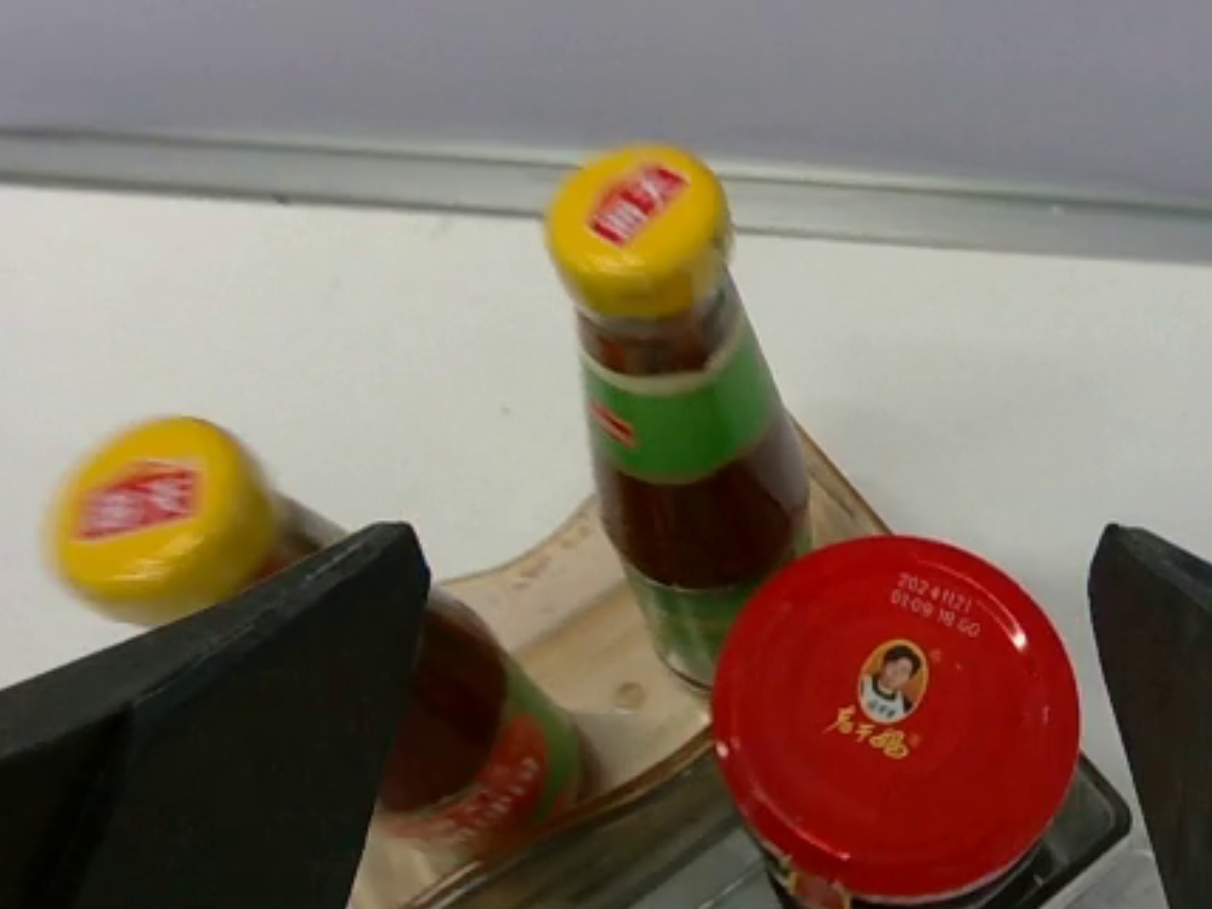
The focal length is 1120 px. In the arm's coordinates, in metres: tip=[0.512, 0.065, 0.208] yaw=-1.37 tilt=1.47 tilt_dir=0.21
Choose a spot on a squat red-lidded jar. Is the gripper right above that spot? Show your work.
Squat red-lidded jar: at (893, 681)
Going straight down, the gripper lands at: (785, 701)
Offset right in the image ≈ 0.020 m
Offset up in the image ≈ 0.002 m
Image right, in the arm's axes = (cos(yaw), sin(yaw)) = (cos(-1.37), sin(-1.37)) = (0.199, -0.980)
Image up, in the arm's axes = (-sin(yaw), cos(yaw)) = (0.980, 0.199)
Move = offset right · image right + offset up · image up = 0.020 · (0.199, -0.980) + 0.002 · (0.980, 0.199) = (0.006, -0.019) m
Goal = tip + move = (0.512, 0.065) + (0.006, -0.019) = (0.518, 0.046) m
Length of the move = √(0.006² + (-0.019)²) = 0.01992 m
Lined up (within 0.02 m)? 0.01992 < 0.02, so yes
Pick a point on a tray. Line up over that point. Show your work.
Tray: at (562, 607)
Going straight down, the gripper lands at: (785, 701)
Offset right in the image ≈ -0.078 m
Offset up in the image ≈ 0.076 m
Image right, in the arm's axes = (cos(yaw), sin(yaw)) = (cos(-1.37), sin(-1.37)) = (0.199, -0.980)
Image up, in the arm's axes = (-sin(yaw), cos(yaw)) = (0.980, 0.199)
Move = offset right · image right + offset up · image up = -0.078 · (0.199, -0.980) + 0.076 · (0.980, 0.199) = (0.059, 0.092) m
Goal = tip + move = (0.512, 0.065) + (0.059, 0.092) = (0.571, 0.157) m
Length of the move = √(0.059² + 0.092²) = 0.109 m
Already lined up (within 0.02 m)? 0.109 ≥ 0.02, so no
